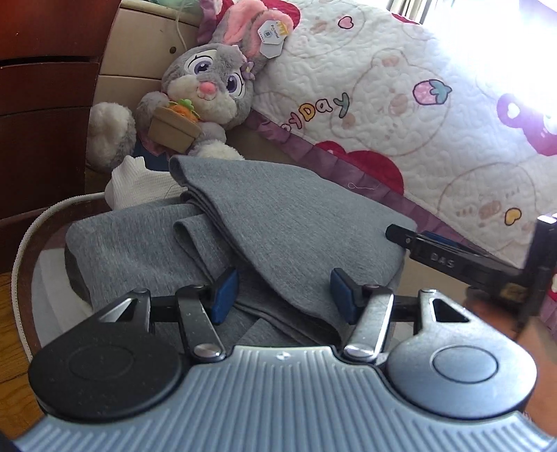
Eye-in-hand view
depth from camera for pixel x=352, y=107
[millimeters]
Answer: 458 mm.
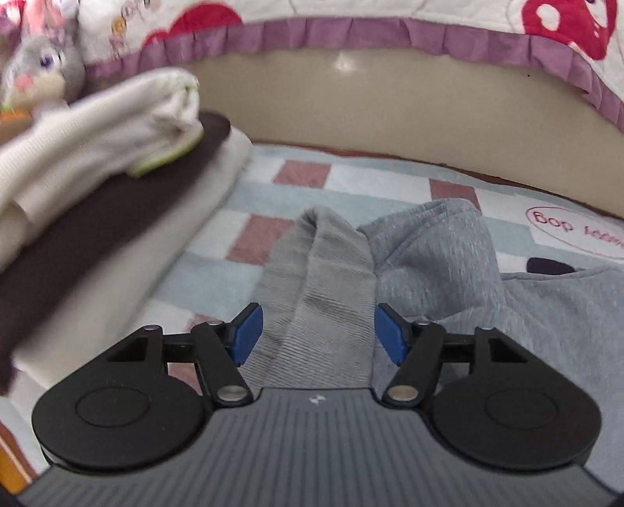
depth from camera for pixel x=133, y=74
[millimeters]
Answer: 375 mm.
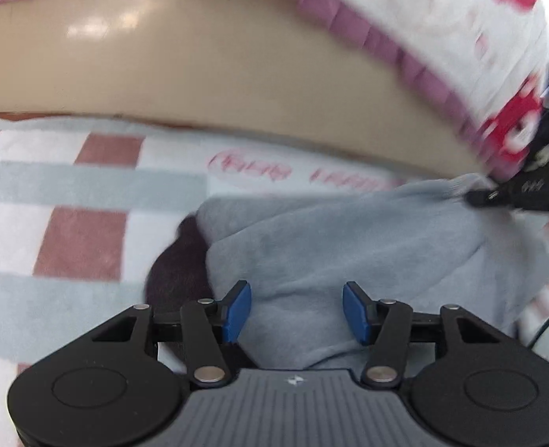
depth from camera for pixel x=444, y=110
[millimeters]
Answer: 392 mm.
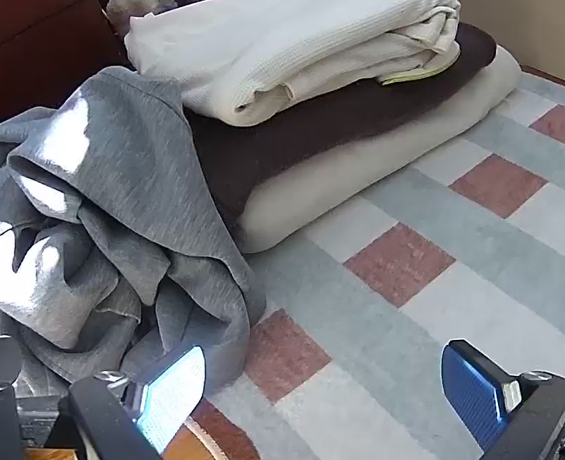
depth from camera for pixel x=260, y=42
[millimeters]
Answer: 416 mm.
